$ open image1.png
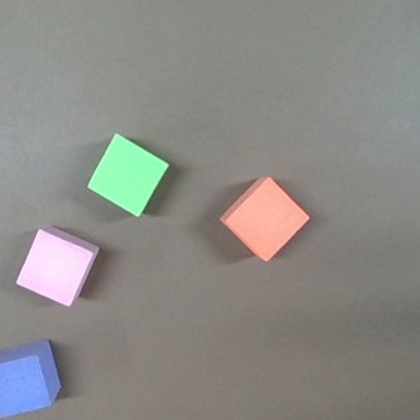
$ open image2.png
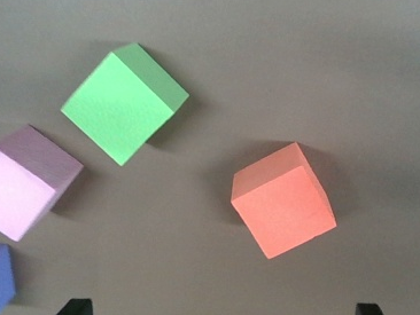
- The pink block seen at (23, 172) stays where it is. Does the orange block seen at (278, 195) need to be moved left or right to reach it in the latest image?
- left
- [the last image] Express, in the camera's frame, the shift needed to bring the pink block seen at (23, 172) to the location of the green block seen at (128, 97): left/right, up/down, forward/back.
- right: 8.8 centimeters, up: 5.4 centimeters and back: 2.5 centimeters
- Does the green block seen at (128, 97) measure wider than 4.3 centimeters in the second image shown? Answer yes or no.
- yes
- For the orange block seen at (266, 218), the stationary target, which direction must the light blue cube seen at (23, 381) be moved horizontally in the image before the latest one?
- right
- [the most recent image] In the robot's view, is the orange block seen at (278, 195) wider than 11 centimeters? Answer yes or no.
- no
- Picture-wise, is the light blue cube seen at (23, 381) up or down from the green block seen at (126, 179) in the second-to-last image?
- down
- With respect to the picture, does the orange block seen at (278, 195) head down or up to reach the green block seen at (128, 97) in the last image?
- up
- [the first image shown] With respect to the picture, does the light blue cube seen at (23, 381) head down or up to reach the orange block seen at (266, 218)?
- up
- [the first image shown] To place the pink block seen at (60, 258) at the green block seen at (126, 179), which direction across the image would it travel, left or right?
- right
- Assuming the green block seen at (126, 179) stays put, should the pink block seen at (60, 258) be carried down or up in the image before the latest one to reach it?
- up
